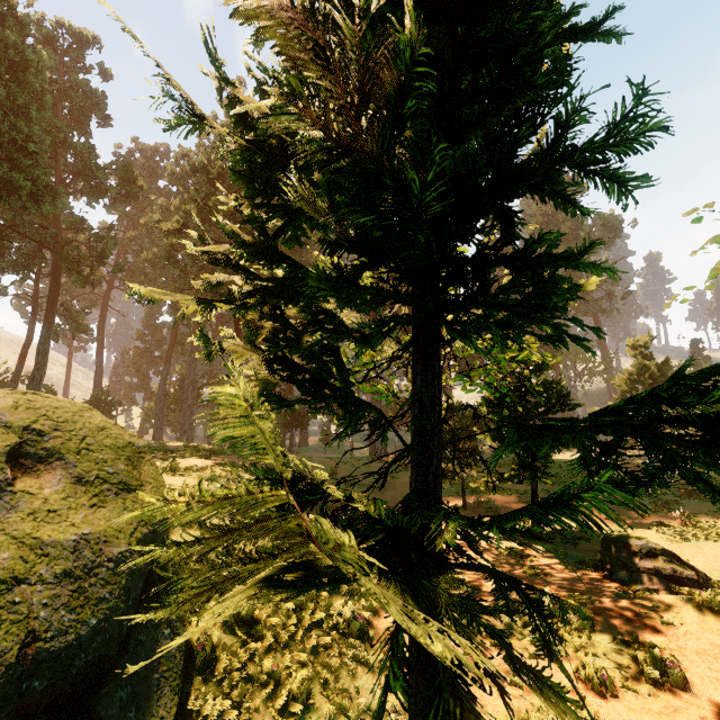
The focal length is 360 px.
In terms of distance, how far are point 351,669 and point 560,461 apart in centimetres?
3335

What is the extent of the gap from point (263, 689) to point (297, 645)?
91cm

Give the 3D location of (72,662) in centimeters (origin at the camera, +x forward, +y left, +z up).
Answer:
(392, 313, -329)

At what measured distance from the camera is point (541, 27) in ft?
6.84

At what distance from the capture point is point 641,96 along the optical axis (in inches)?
72.4

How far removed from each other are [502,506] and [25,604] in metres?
21.1

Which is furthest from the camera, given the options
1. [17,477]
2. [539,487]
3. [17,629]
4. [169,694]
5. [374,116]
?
[539,487]

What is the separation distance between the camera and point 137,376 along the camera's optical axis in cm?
5950

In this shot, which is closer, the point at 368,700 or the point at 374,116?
the point at 374,116

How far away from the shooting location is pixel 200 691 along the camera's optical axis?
505cm

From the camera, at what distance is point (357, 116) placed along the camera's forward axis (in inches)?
87.4

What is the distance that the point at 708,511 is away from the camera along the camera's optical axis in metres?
18.8

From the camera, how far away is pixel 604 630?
762 centimetres

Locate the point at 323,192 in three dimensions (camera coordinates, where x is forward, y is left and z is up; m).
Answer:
(2.70, 0.27, 1.25)

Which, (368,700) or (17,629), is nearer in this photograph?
(17,629)

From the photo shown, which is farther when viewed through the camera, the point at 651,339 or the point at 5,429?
the point at 651,339

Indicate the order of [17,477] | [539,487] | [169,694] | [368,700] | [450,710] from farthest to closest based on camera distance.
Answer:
[539,487] → [368,700] → [17,477] → [169,694] → [450,710]

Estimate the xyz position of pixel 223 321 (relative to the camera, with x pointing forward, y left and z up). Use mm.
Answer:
(59062, 22425, 6368)

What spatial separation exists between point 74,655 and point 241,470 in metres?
11.7

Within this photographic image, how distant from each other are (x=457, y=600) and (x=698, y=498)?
2808 centimetres

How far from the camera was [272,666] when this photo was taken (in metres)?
5.71

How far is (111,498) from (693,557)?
709 inches

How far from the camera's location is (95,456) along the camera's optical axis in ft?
19.1
